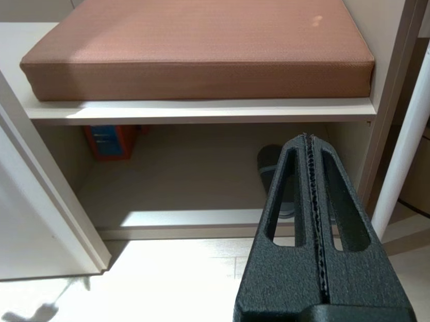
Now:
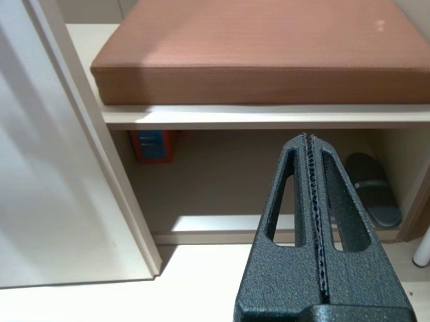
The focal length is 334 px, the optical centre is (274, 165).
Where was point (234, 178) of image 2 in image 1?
[189, 174]
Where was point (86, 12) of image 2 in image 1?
[39, 11]
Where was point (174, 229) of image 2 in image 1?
[124, 224]
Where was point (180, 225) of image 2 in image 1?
[130, 220]
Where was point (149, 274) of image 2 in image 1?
[96, 269]
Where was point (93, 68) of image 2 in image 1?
[22, 65]
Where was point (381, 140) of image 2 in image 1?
[335, 135]
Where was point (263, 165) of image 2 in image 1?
[219, 161]
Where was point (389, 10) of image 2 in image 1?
[332, 6]
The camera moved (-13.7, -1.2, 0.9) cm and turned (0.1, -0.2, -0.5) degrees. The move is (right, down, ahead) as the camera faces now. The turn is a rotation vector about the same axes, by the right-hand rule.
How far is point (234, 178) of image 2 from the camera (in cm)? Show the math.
In image 1: (189, 174)
Lens distortion: small
Without the rotation = (189, 174) rotated by (-0.1, 0.2, 0.5) degrees = (190, 174)
Parallax in x = 190 − 234 = -44 px
Pixels from centre = 190 − 274 = -84 px
Depth = (focal length × move right − pixels from centre × move ahead) / parallax = (334 × (-13.7) − (-84) × 0.9) / (-44) = (-4575.8 − (-75.6)) / (-44) = -4500.2 / (-44) = 102.3 cm
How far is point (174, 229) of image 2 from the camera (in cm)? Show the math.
In image 1: (124, 224)
Lens distortion: small
Without the rotation = (124, 224) rotated by (-0.1, 0.2, 0.5) degrees = (125, 223)
Parallax in x = 125 − 174 = -49 px
Pixels from centre = 125 − 274 = -149 px
Depth = (focal length × move right − pixels from centre × move ahead) / parallax = (334 × (-13.7) − (-149) × 0.9) / (-49) = (-4575.8 − (-134.1)) / (-49) = -4441.7 / (-49) = 90.6 cm
